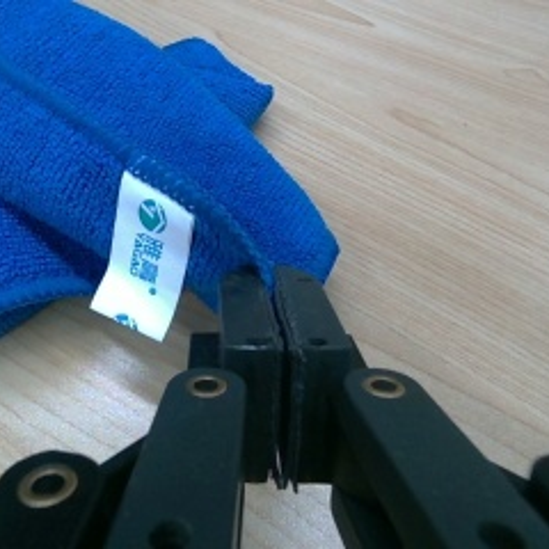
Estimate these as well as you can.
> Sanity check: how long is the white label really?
1.3 inches end to end.
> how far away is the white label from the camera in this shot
About 4.4 inches from the camera.
